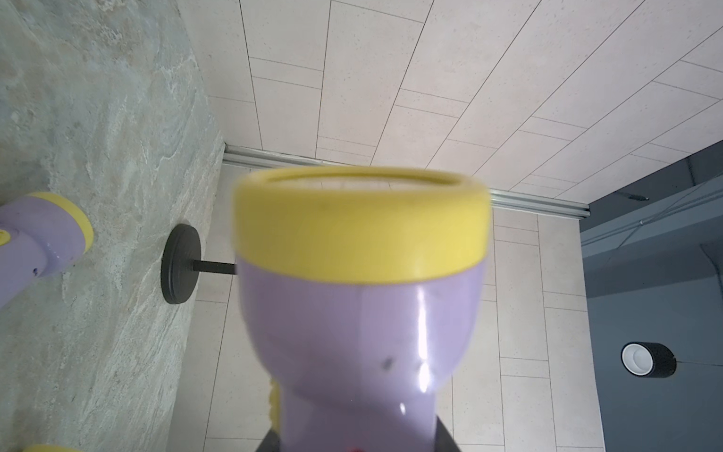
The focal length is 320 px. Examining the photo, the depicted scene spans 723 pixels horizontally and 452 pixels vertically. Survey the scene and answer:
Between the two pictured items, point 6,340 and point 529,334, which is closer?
point 6,340

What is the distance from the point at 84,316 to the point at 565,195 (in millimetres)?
959

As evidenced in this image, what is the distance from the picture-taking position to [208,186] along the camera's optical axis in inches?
22.67

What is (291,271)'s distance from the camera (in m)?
0.06

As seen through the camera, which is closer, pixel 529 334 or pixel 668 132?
pixel 668 132

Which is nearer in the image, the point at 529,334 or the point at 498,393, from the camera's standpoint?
the point at 498,393

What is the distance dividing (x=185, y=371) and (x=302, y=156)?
1.560 feet

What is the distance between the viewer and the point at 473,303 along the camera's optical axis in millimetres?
75

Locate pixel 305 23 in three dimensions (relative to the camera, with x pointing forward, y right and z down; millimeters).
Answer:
(456, -79, -262)

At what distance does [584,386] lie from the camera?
0.75 m

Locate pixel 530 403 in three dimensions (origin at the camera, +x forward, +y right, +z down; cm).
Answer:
(70.7, 38.5, 38.1)

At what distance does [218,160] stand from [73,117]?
1.278 ft

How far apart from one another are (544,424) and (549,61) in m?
0.70

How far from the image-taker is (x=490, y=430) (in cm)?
66.5

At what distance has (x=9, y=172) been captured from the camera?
7.78 inches

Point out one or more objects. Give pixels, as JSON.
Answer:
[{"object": "flashlight", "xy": [358, 321]}]

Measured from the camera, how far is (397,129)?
0.64 m

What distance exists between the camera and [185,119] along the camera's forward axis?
45.3cm
